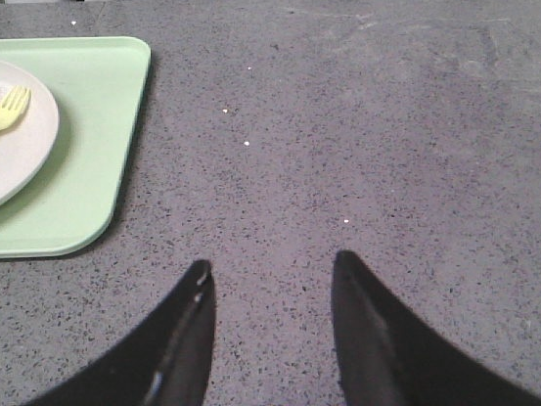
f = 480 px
Input: Which half of the picture (right or left) would you mask so that the yellow fork at (11, 108) disappears?
Output: left
Input: To tow the plate at (11, 156) closer to the centre of the photo, which side of it should the rope be tied to, right or left?
Output: right
